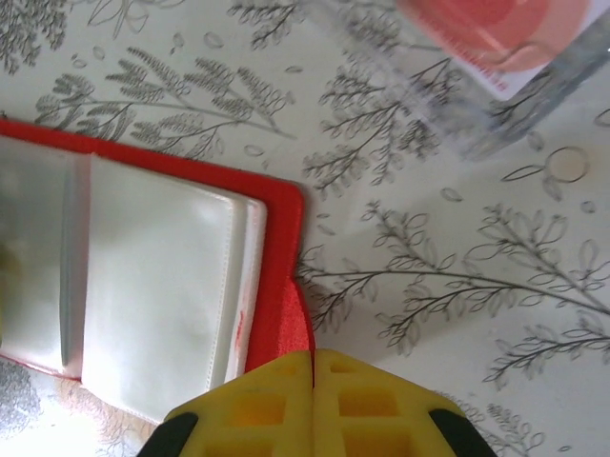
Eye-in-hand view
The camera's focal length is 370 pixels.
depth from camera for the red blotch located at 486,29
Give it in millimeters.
92

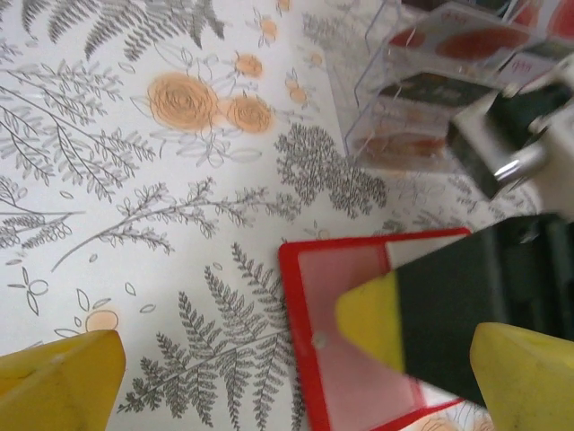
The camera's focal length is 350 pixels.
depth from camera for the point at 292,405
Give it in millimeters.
174

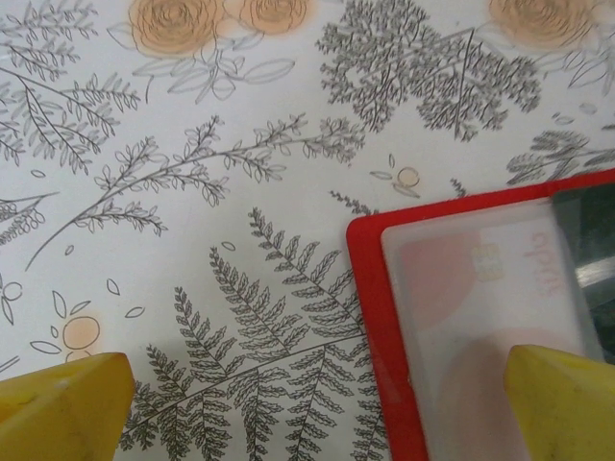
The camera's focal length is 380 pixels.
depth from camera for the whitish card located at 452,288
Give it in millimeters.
122

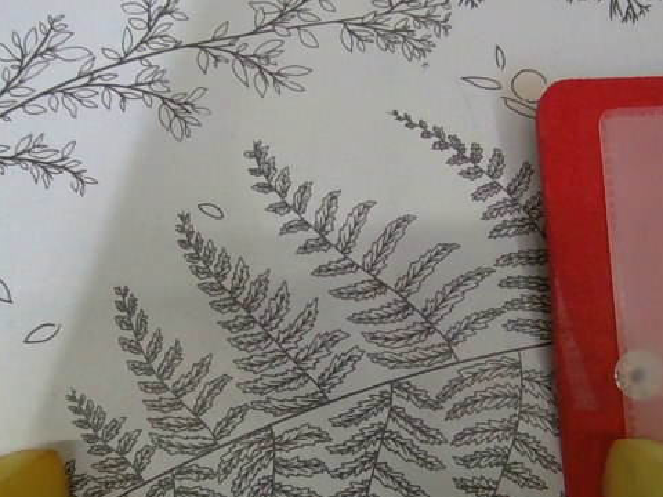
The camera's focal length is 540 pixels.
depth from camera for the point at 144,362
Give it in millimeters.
98

